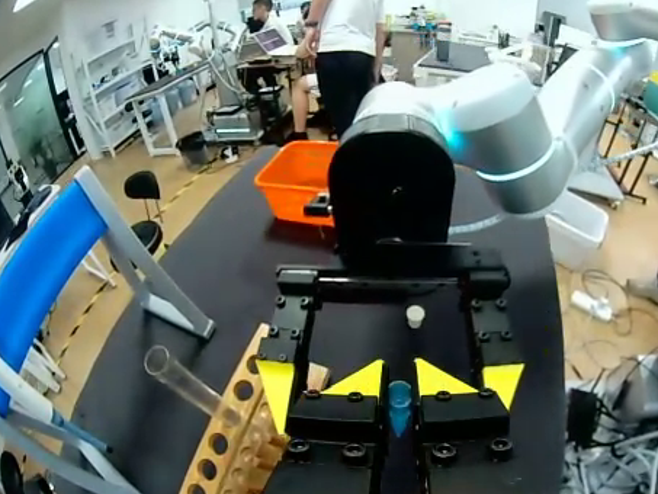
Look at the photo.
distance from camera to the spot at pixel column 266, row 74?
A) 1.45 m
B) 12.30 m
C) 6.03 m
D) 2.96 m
D)
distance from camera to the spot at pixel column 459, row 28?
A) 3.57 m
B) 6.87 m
A)
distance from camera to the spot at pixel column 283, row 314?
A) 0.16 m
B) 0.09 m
A)
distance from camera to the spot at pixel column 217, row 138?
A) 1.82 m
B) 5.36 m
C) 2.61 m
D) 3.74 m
C)
